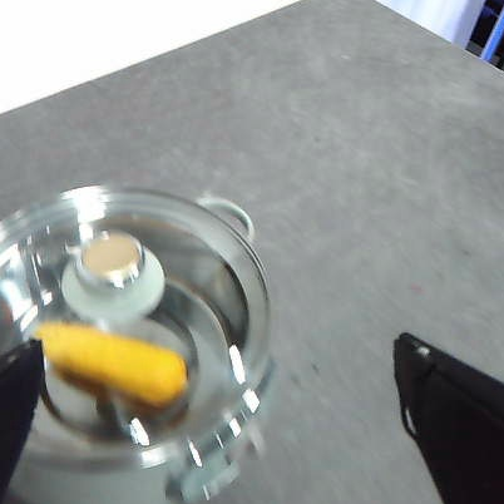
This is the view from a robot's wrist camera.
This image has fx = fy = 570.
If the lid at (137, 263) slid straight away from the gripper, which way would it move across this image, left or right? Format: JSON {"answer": "left"}
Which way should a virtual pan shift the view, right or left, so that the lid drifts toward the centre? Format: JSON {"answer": "left"}
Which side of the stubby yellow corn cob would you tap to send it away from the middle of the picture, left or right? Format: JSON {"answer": "right"}
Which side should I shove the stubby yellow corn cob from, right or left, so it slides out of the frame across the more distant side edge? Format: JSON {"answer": "left"}
